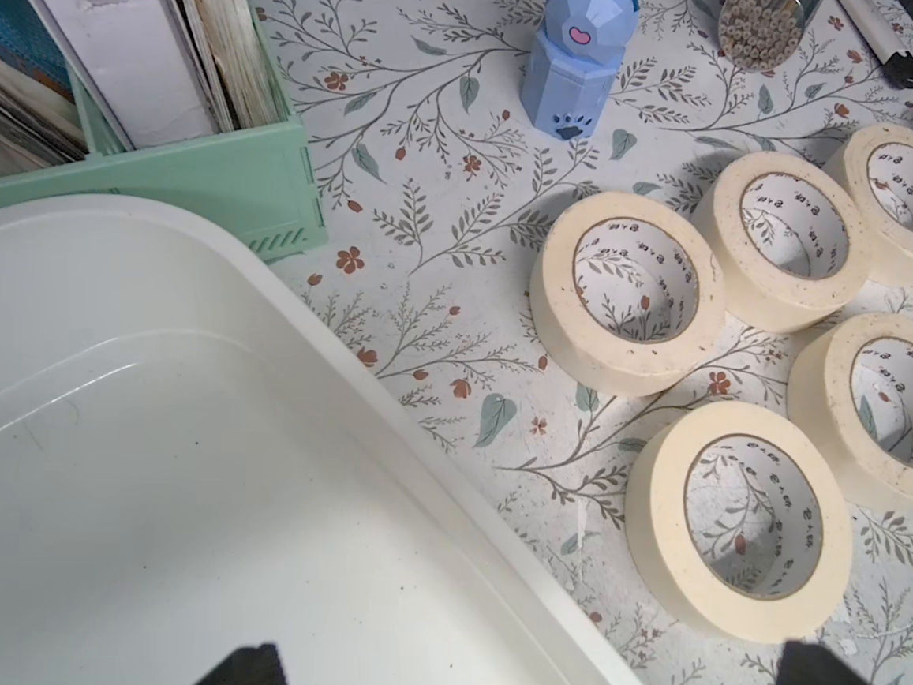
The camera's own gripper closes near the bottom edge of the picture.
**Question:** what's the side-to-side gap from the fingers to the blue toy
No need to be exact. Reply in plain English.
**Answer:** The sideways correction needed to align the end effector with the blue toy is 4 centimetres to the right.

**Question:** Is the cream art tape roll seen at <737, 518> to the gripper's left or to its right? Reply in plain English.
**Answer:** To reach the cream art tape roll seen at <737, 518>, the hand has to go right.

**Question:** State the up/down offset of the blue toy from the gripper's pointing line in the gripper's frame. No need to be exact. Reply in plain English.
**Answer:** Measured in the wrist cam image, the blue toy's vertical distance from the end effector's aim line is 12 centimetres up.

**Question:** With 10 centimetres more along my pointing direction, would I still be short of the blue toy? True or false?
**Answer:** True

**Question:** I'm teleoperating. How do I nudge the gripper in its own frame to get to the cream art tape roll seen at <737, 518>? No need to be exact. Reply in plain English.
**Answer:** Measured from the fingertips in the gripper's frame, the cream art tape roll seen at <737, 518> lies 13 centimetres to the right, 13 centimetres down and 18 centimetres forward.

